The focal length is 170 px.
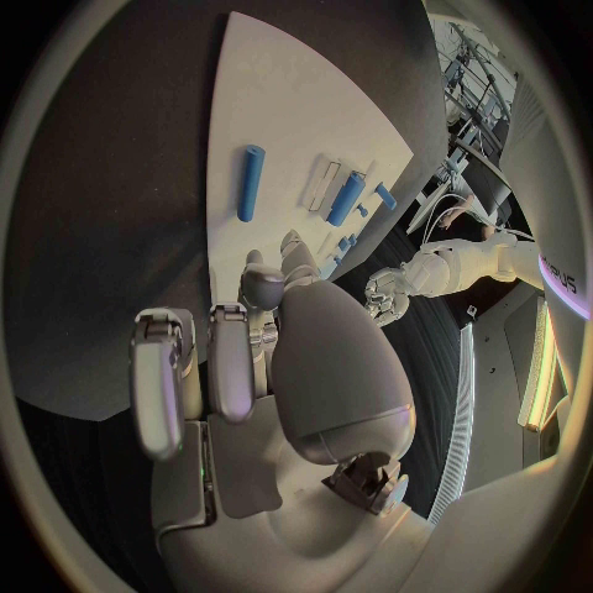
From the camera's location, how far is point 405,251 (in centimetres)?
181.5

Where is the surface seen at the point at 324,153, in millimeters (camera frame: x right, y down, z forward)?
(33, -116, 144)

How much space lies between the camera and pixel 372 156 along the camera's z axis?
0.18 metres

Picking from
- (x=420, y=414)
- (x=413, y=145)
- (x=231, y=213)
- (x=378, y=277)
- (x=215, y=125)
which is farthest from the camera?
(x=420, y=414)

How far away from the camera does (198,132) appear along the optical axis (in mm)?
74

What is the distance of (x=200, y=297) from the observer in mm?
194

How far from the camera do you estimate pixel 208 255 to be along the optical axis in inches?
5.96

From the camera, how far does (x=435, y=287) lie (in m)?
0.31

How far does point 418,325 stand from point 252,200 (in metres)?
1.83

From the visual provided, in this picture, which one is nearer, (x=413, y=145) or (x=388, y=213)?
(x=413, y=145)

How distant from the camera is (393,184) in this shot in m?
0.30

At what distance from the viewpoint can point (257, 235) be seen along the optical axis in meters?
0.18

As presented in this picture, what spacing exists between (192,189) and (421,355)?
5.959 ft

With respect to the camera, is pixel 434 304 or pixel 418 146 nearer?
pixel 418 146

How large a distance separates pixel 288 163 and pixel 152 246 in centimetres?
12.9

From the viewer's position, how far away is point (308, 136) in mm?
119

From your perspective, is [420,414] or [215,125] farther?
[420,414]

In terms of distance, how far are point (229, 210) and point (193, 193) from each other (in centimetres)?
3.4

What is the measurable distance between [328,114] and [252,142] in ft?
0.24

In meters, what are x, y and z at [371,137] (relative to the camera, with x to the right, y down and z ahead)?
(0.098, -0.157, 0.157)

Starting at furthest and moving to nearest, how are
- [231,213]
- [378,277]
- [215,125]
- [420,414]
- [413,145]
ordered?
[420,414] → [378,277] → [413,145] → [231,213] → [215,125]

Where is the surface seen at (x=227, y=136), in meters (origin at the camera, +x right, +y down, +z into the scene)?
(-0.041, -0.083, 0.085)

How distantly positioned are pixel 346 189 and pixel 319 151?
2.07 inches
